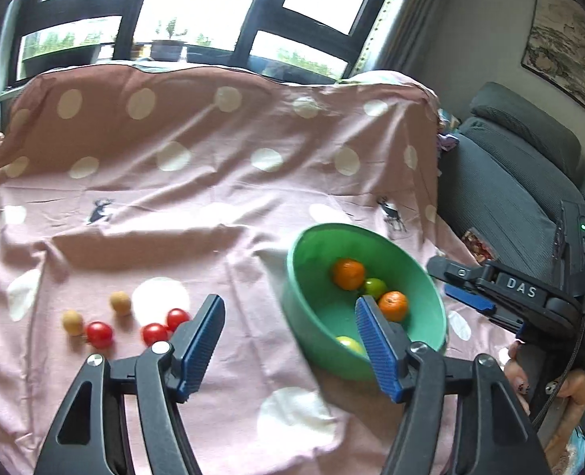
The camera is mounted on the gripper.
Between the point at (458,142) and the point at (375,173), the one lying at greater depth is the point at (458,142).
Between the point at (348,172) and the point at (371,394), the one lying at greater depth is the point at (348,172).
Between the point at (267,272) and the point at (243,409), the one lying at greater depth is the point at (267,272).
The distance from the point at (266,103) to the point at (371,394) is 61.3 cm.
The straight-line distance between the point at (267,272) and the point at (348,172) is 38.4 cm.
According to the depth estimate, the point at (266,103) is 53.8 cm from the camera.
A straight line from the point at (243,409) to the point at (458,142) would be 99.8 cm long.
